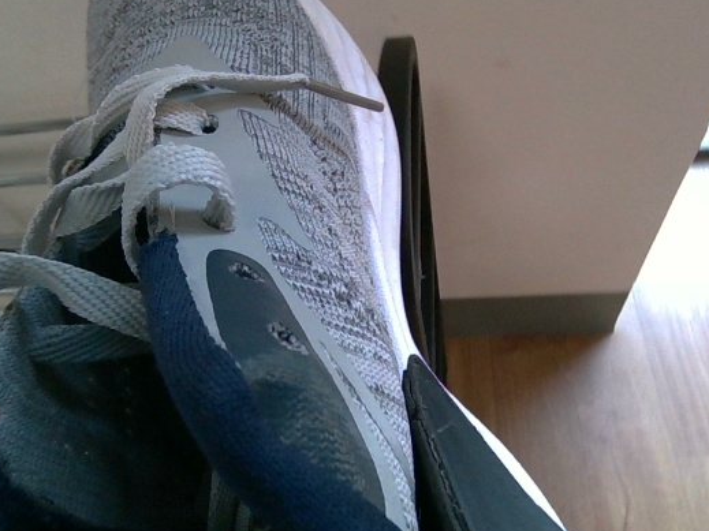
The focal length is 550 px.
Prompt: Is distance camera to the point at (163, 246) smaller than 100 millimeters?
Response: Yes

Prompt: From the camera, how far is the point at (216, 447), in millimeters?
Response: About 61 millimeters

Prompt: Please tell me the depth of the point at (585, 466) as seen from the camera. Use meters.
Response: About 0.707 meters

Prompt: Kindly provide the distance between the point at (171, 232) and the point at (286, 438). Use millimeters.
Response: About 32 millimeters

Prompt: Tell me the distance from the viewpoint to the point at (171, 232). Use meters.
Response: About 0.073 meters

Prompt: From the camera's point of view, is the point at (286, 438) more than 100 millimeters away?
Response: No

